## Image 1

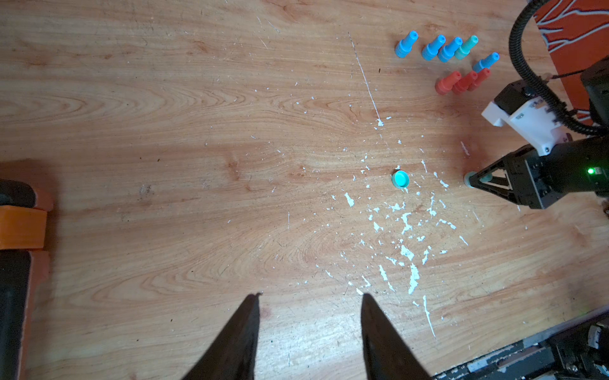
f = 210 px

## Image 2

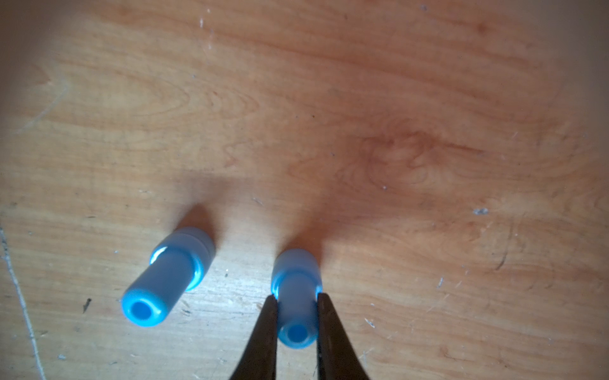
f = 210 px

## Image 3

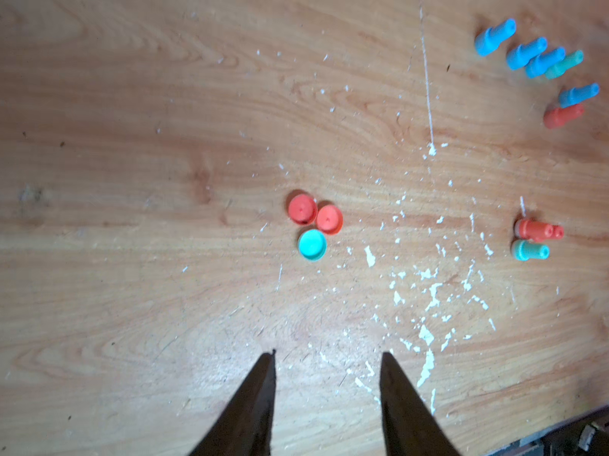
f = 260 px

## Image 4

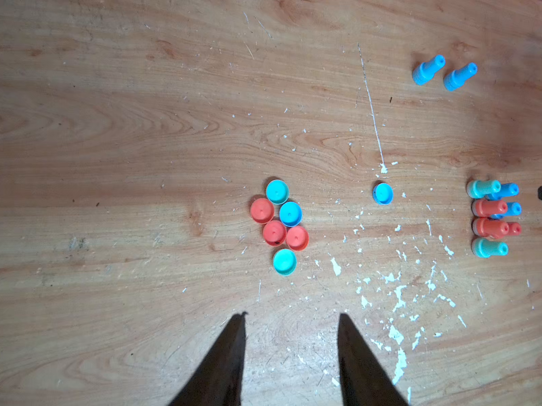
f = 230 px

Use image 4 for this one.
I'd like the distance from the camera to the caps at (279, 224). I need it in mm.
about 256 millimeters
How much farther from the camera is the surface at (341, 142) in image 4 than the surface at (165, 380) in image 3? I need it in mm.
86 millimeters
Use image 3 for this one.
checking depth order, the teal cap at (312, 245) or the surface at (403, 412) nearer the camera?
the surface at (403, 412)
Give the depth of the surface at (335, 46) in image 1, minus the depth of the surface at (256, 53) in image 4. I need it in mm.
94 millimeters
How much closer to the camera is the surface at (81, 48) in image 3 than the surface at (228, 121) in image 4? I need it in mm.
77 millimeters
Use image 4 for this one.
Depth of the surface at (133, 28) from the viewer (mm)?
about 255 millimeters
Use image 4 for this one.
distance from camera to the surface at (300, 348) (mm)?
about 249 millimeters
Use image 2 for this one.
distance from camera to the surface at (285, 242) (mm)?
about 116 millimeters
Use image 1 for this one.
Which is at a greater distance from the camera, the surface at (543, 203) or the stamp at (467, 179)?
the stamp at (467, 179)
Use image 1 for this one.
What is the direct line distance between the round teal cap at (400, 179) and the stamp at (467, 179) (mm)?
about 133 millimeters
